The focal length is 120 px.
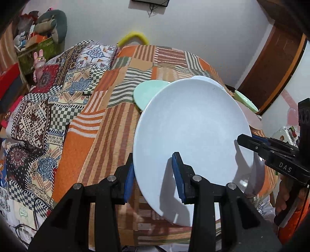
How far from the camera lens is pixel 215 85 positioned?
0.158 metres

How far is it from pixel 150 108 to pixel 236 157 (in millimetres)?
152

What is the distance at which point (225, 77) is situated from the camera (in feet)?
5.944

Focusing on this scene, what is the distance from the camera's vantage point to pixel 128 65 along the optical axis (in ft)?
1.659

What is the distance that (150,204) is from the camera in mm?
92

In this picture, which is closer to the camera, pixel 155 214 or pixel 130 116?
pixel 155 214

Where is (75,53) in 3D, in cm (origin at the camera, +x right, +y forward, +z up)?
(-46.1, 48.3, 41.6)

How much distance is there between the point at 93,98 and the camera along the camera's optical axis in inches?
14.92

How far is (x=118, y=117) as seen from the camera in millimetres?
272

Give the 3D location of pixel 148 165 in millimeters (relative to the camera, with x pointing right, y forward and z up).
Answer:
(-6, 106, -38)

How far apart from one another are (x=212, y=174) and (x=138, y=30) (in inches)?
59.57

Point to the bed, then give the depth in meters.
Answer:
(100, 124), 0.284 meters

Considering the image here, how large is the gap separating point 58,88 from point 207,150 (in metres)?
0.664

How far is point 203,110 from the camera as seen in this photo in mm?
157

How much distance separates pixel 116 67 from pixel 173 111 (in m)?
0.492

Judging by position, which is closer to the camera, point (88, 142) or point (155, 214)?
point (155, 214)

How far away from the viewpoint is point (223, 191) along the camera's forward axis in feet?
0.213

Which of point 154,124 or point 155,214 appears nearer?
point 154,124
